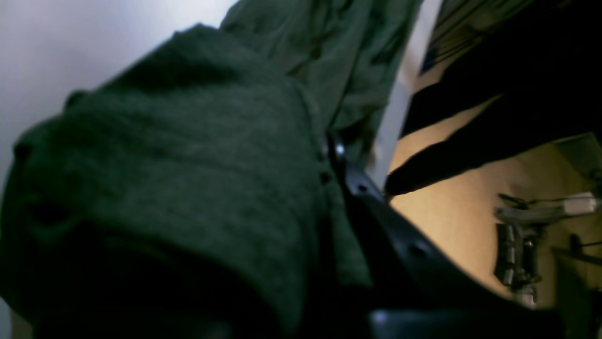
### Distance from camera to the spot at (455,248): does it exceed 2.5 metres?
no

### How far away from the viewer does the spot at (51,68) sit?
0.13 metres

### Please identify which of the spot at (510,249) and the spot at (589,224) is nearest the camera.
the spot at (510,249)

